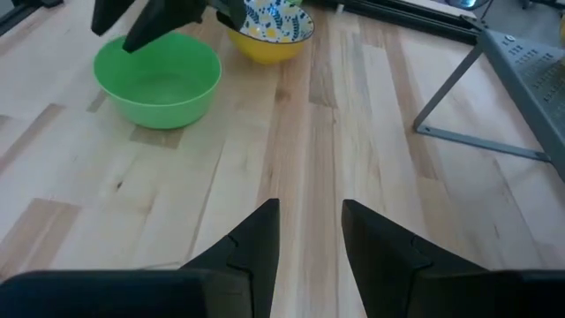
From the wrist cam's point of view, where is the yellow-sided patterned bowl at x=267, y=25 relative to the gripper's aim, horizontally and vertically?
Roughly 1.4 inches to the left and 3.8 inches up.
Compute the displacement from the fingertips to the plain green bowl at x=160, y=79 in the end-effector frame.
Approximately 6.1 inches to the left, 1.1 inches up and 9.7 inches forward.
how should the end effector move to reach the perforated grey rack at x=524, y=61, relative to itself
Looks like 8.1 inches to the right, 2.0 inches up and 6.9 inches forward.
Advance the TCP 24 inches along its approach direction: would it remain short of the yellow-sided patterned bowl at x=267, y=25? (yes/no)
No
